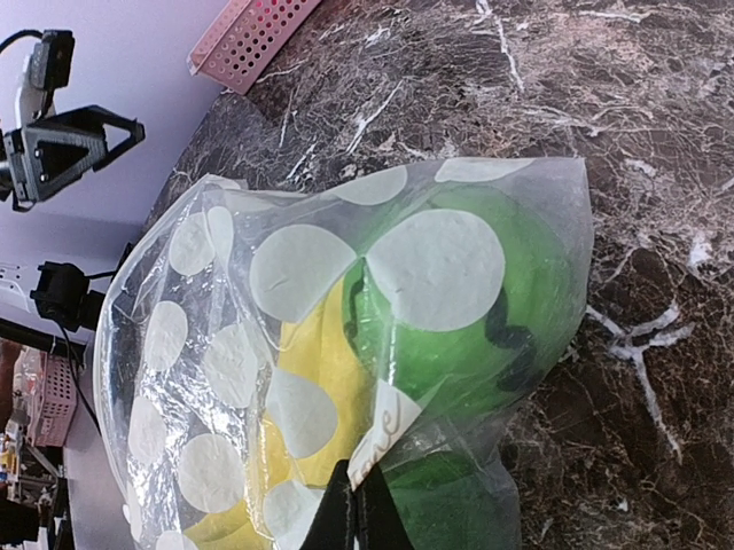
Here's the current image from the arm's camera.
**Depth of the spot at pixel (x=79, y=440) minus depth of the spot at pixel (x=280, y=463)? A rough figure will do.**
49 centimetres

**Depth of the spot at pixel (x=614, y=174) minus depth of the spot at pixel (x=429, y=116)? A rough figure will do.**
-9 centimetres

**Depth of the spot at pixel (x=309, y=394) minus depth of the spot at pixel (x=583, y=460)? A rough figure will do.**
-2 centimetres

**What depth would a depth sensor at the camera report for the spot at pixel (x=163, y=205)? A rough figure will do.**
61 centimetres

